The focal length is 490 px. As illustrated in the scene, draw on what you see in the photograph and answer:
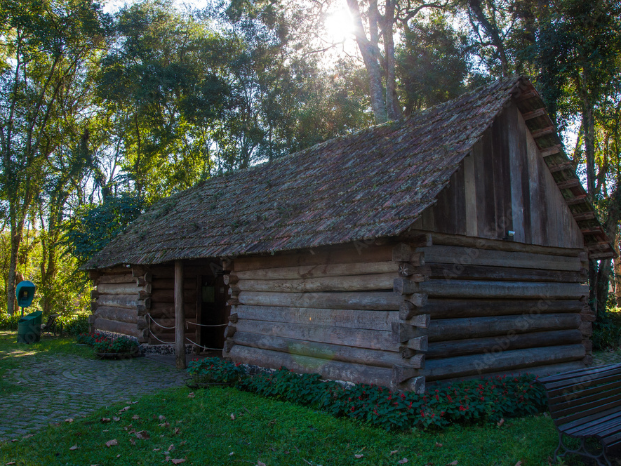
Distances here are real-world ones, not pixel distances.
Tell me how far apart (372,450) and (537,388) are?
131 inches

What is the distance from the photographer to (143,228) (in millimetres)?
15465

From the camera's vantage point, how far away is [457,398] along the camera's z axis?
6419 millimetres

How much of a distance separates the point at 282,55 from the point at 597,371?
24889mm

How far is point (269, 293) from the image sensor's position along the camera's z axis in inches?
362

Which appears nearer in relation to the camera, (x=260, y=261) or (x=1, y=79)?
(x=260, y=261)

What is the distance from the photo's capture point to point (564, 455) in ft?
17.0

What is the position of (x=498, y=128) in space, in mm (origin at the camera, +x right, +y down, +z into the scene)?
(3157, -1761, 8119)

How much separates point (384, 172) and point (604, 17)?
41.0 ft

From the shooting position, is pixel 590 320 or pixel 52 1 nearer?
pixel 590 320

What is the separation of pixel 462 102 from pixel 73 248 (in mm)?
16734

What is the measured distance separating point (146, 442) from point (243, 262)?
444 centimetres

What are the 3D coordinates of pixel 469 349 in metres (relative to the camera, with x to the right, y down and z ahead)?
(2.44, 1.79, 7.40)

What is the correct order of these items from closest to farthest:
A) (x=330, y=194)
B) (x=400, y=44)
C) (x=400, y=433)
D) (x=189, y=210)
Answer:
(x=400, y=433)
(x=330, y=194)
(x=189, y=210)
(x=400, y=44)

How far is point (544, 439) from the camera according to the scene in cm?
570

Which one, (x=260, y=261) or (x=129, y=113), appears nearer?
(x=260, y=261)

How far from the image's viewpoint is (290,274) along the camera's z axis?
8.64m

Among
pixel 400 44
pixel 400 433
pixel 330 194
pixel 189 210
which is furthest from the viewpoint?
pixel 400 44

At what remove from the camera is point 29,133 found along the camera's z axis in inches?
991

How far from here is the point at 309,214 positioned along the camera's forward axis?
8540mm

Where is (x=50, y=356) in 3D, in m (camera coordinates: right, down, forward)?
(-7.06, 3.36, 13.25)

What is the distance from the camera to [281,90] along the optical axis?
26.9m

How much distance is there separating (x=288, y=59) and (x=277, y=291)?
21331 millimetres
